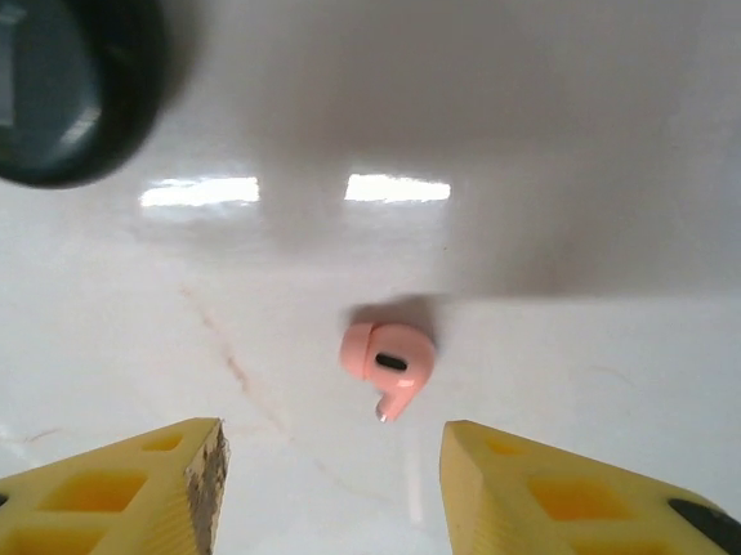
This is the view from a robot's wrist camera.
Please report the left/right offset of the loose earbud at <388, 359> from the gripper. For the loose earbud at <388, 359>: 0.5 inches right.
How far ahead along the tool axis is the loose earbud at <388, 359> from the TCP? That'd be 0.7 inches.
